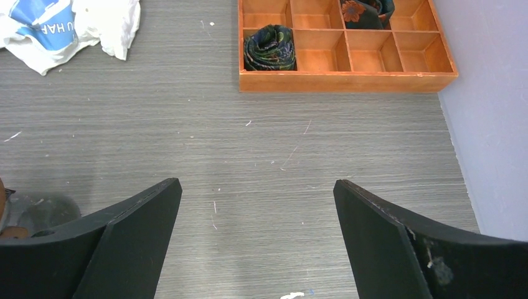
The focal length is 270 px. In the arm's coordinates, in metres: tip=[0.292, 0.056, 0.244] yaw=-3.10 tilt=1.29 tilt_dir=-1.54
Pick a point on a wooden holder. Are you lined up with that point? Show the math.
Wooden holder: pixel (395, 59)
Going straight down, the gripper lands at: (250, 235)
Error right in the image ≈ 0.235 m
Error up in the image ≈ 0.273 m
Image right, in the arm's axes = (cos(yaw), sin(yaw)) = (cos(-3.10), sin(-3.10)) = (-0.999, -0.042)
Image up, in the arm's axes = (-sin(yaw), cos(yaw)) = (0.042, -0.999)
Move = error right × image right + error up × image up = 0.235 × (-0.999, -0.042) + 0.273 × (0.042, -0.999) = (-0.223, -0.283) m
Goal = tip + move = (0.292, 0.056) + (-0.223, -0.283) = (0.069, -0.227) m
Length of the move = √((-0.223)² + (-0.283)²) = 0.360 m
Lined up (within 0.02 m)? 0.360 ≥ 0.02, so no
